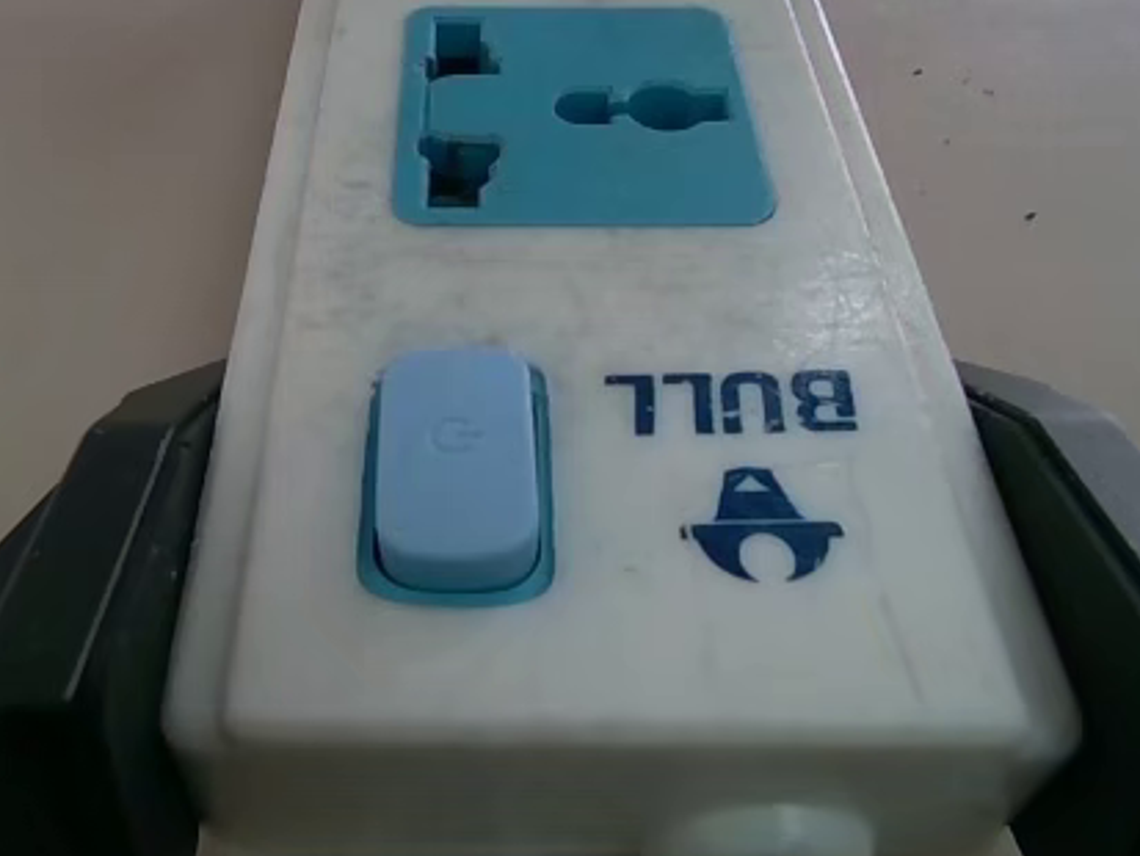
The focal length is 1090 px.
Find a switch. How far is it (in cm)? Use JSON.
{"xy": [459, 498], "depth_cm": 7.2}
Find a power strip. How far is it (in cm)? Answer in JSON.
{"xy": [608, 570], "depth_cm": 7.1}
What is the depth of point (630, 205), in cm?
9.5
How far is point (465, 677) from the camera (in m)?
0.066
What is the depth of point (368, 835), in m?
0.074
